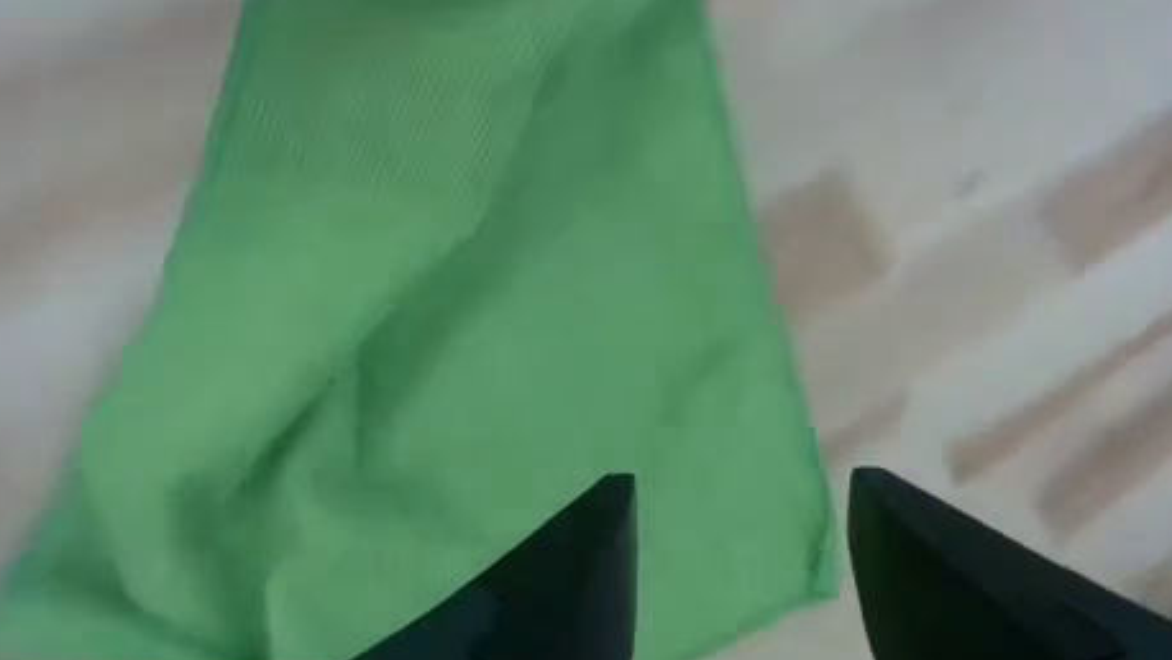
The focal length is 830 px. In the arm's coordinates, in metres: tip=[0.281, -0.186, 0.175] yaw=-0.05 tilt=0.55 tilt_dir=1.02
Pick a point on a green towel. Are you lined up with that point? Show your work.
Green towel: pixel (464, 326)
Going straight down, the gripper lands at: (544, 488)
Error right in the image ≈ -0.029 m
Error up in the image ≈ 0.056 m
Image right, in the arm's axes = (cos(yaw), sin(yaw)) = (cos(-0.05), sin(-0.05)) = (0.999, -0.050)
Image up, in the arm's axes = (-sin(yaw), cos(yaw)) = (0.050, 0.999)
Move = error right × image right + error up × image up = -0.029 × (0.999, -0.050) + 0.056 × (0.050, 0.999) = (-0.026, 0.057) m
New position = tip + move = (0.281, -0.186) + (-0.026, 0.057) = (0.255, -0.129) m
Length of the move = √((-0.026)² + 0.057²) = 0.063 m
Lined up (within 0.02 m)? 0.063 ≥ 0.02, so no
